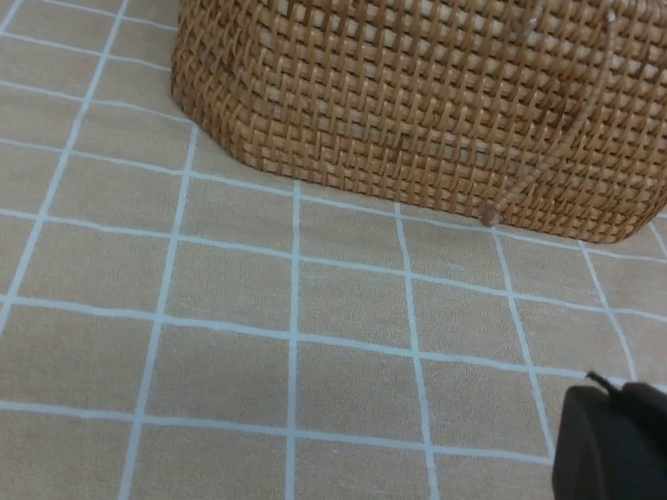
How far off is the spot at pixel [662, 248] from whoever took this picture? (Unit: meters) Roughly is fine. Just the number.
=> 0.35
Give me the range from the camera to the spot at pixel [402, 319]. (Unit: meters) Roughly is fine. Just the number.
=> 0.27
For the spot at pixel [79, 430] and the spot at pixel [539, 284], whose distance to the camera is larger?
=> spot at pixel [539, 284]
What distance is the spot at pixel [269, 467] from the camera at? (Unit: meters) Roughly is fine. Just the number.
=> 0.21
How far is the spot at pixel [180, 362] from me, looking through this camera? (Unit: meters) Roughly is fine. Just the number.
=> 0.23
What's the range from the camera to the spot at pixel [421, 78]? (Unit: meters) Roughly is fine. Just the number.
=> 0.28
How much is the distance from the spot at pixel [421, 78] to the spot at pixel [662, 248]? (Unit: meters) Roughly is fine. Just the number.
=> 0.17
